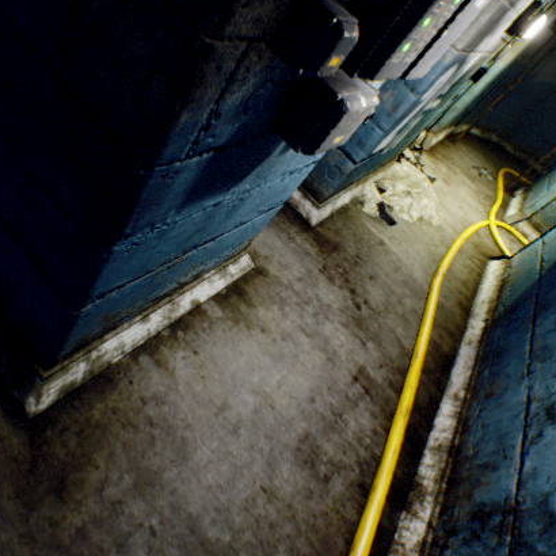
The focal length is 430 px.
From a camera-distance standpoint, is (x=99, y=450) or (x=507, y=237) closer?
(x=99, y=450)

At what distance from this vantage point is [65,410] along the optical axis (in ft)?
5.81

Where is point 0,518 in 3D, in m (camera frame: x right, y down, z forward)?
(-0.95, 0.81, 1.47)

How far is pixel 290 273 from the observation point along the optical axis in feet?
10.3

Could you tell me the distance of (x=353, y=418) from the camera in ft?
8.74

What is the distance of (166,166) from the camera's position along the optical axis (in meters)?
1.03

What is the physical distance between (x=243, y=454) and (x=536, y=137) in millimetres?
10474

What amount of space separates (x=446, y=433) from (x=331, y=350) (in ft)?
2.80

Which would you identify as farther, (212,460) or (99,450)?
(212,460)

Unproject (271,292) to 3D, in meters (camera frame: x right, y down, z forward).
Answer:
(-0.05, 0.08, 2.90)

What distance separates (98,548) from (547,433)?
2043 mm

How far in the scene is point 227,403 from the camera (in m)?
2.23

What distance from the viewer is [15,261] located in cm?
144

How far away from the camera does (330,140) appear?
1.32 m

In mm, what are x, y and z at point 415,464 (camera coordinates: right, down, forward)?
(791, 1079, 2730)

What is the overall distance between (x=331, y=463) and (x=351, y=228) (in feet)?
7.19

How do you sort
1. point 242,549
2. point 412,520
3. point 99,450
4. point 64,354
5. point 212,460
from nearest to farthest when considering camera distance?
1. point 64,354
2. point 99,450
3. point 242,549
4. point 212,460
5. point 412,520

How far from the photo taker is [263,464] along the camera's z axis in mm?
2160

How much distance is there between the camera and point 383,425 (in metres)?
2.77

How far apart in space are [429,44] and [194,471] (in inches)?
73.8

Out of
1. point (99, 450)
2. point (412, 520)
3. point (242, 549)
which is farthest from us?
point (412, 520)

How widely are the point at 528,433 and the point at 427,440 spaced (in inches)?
25.2

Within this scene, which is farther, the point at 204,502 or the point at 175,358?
the point at 175,358
